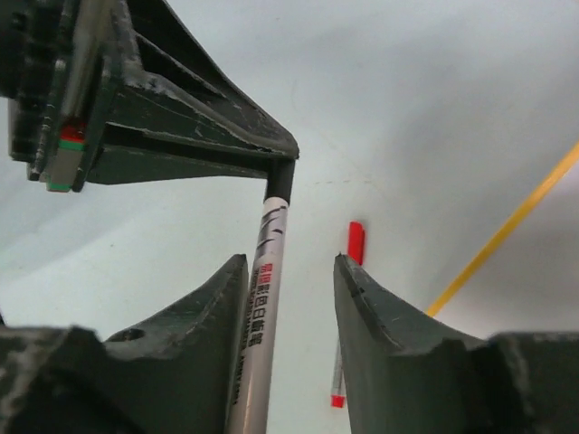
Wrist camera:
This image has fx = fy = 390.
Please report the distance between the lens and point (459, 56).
roughly 43.0 centimeters
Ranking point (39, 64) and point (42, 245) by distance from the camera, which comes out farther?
point (42, 245)
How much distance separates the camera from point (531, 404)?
roughly 3.2 centimeters
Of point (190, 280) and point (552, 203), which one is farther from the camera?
point (190, 280)
